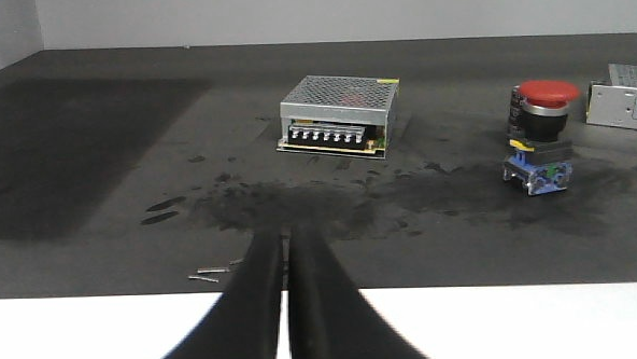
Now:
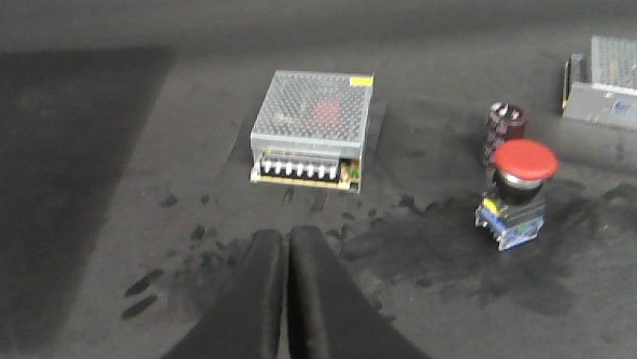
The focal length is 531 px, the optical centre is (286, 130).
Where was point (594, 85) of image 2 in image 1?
[615, 86]
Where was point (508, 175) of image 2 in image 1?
[533, 107]
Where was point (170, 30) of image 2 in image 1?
[209, 71]
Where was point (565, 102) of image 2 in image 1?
[588, 112]
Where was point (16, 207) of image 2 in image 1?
[50, 158]
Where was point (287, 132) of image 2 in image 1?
[316, 102]
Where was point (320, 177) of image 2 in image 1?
[346, 142]
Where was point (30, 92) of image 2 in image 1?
[76, 99]
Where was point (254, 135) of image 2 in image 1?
[283, 103]
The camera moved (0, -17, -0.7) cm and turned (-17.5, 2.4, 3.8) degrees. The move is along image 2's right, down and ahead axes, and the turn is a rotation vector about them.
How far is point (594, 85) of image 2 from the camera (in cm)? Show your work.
Same point in image 1: (615, 86)
Lens distortion: small
Corrected for the turn = (615, 86) rotated by (17.5, -2.4, -3.8) degrees = (601, -107)
Parallax in y = -107 − 85 = -192 px
Pixels from centre = -107 − 130 = -237 px
Depth = (focal length × move down − pixels from centre × move ahead) ÷ parallax = (531 × (-17) − (-237) × (-0.7)) ÷ (-192) = (-9027 − 165.9) ÷ (-192) = -9192.9 ÷ (-192) = 47.9 cm
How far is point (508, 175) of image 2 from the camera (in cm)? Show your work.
Same point in image 1: (533, 107)
Lens distortion: small
Corrected for the turn = (533, 107) rotated by (17.5, -2.4, -3.8) degrees = (514, -78)
Parallax in y = -78 − 175 = -253 px
Pixels from centre = -78 − 130 = -208 px
Depth = (focal length × move down − pixels from centre × move ahead) ÷ parallax = (531 × (-17) − (-208) × (-0.7)) ÷ (-253) = (-9027 − 145.6) ÷ (-253) = -9172.6 ÷ (-253) = 36.3 cm
